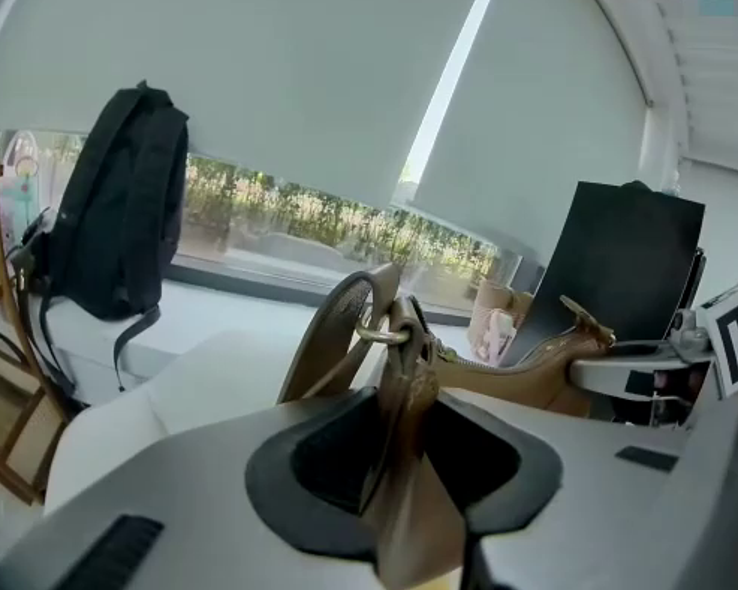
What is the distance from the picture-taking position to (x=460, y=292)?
3.674 feet

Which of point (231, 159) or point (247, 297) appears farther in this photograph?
point (247, 297)

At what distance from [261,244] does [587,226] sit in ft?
3.293

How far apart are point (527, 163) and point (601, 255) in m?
0.460

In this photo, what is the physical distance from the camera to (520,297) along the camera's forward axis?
29.10 inches

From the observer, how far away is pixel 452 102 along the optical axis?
48.4 cm

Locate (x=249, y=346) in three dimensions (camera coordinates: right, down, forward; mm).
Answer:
(-187, 82, 338)

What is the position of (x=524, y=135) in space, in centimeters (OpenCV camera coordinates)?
(54.2, -56.6, 57.0)

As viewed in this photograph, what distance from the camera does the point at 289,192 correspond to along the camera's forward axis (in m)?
0.691

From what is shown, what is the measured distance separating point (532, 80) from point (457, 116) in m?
0.418

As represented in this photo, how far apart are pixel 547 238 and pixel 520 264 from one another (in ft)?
0.714

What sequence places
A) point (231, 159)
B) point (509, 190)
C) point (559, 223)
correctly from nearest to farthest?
point (231, 159)
point (509, 190)
point (559, 223)

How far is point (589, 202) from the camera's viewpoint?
0.406 m

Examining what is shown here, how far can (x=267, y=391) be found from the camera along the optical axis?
1.079 ft

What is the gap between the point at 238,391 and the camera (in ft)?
1.012

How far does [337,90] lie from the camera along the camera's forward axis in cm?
43.5

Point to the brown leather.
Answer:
(407,399)

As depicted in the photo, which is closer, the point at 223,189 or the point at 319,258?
the point at 223,189
